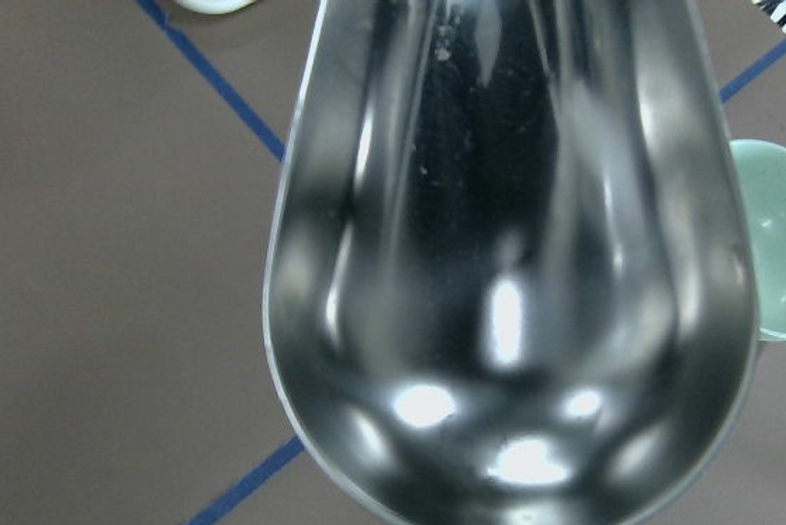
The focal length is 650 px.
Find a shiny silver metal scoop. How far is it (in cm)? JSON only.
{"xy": [511, 296], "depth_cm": 14.4}
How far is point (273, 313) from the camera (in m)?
0.140
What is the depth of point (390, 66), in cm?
14.4
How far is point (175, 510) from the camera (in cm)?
33.9
